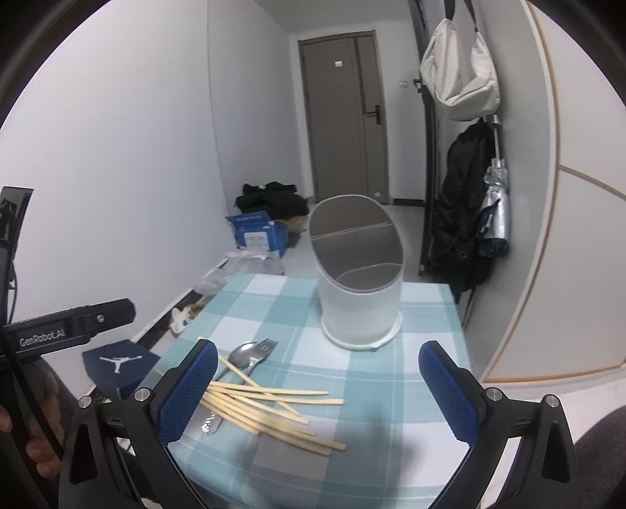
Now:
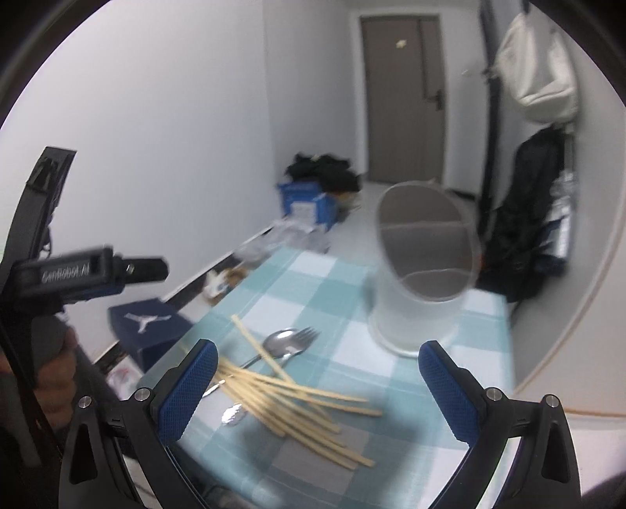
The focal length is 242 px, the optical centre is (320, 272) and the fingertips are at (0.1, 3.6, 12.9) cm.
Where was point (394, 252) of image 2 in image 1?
[328, 258]
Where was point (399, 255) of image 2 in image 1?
[332, 259]
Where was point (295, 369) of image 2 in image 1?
[260, 375]
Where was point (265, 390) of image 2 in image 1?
[236, 397]
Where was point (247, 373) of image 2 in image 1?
[219, 385]
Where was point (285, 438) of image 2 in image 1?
[260, 436]
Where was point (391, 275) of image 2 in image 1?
[327, 277]
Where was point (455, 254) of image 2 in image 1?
[386, 250]
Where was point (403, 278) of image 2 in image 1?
[337, 278]
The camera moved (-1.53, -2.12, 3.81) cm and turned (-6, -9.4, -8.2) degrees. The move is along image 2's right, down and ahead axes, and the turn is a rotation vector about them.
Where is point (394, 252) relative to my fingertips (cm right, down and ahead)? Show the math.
Match in image 1: (328, 258)
Lens distortion: too large to triangulate
Depth by eye: about 23.8 cm
Right of the camera: about 7.6 cm
Down from the camera: about -2.0 cm
Offset = (right, down, depth) - fingertips = (7.6, -2.0, 23.8) - (0.1, 3.6, 12.9) = (7.5, -5.6, 10.9) cm
Between the fingers? no
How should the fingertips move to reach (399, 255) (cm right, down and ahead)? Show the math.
Match in image 1: (332, 259)
Lens distortion: too large to triangulate
Depth by eye: about 24.0 cm
Right of the camera: about 8.2 cm
Down from the camera: about -1.7 cm
Offset = (right, down, depth) - fingertips = (8.2, -1.7, 24.0) - (0.1, 3.6, 12.9) = (8.1, -5.3, 11.1) cm
Between the fingers? no
